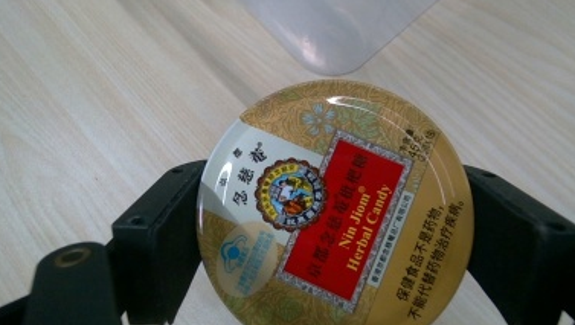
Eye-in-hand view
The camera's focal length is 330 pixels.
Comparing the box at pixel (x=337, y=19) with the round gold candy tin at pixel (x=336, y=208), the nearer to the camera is the round gold candy tin.
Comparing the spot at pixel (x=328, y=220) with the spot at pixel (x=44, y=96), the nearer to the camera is the spot at pixel (x=328, y=220).
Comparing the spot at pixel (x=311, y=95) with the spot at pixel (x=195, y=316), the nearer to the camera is the spot at pixel (x=311, y=95).
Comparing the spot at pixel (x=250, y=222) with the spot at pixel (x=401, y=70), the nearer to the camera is the spot at pixel (x=250, y=222).
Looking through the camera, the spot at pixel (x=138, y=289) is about seven centimetres away.
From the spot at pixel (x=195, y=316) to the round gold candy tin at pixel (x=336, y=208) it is fifteen centimetres.
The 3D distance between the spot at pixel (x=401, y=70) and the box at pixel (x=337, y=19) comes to six centimetres.
